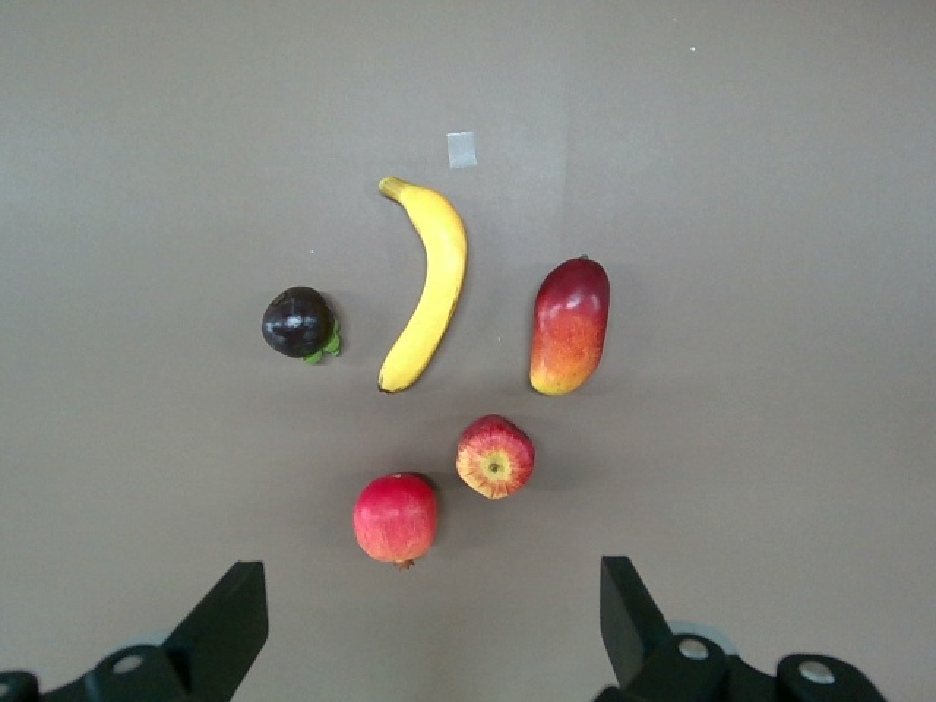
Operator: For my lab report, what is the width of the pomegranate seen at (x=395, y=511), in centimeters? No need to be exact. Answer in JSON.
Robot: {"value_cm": 7}
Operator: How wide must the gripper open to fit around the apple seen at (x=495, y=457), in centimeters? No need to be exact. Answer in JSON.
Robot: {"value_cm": 7}
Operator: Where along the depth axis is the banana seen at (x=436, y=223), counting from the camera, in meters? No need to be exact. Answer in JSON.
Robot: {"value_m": 0.49}
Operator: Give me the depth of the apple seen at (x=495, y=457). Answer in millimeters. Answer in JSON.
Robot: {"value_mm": 484}
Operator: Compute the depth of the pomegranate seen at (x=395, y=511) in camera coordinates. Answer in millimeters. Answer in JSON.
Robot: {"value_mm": 493}
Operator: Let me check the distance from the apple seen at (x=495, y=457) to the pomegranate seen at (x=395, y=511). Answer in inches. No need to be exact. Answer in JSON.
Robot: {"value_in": 4}
